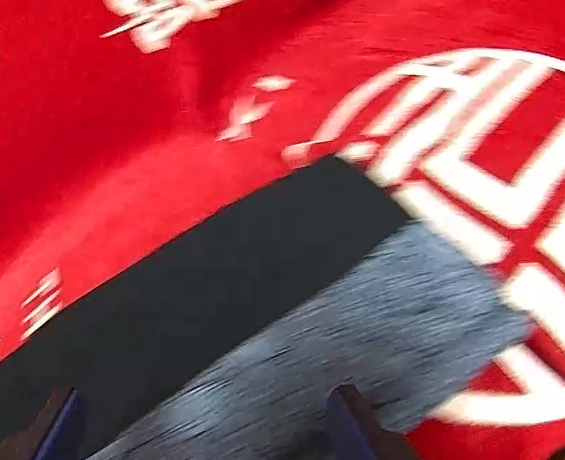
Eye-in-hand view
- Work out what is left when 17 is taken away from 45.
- Taking 17 away from 45 leaves 28.
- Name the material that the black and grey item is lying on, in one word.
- Fabric
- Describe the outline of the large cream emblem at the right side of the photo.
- Round, like a circle
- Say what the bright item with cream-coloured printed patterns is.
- It is a piece of red fabric with cream-coloured designs on it.
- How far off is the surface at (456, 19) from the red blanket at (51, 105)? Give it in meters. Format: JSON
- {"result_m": 0.432}
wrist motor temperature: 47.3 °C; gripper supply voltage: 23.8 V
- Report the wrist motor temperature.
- 47.3 °C
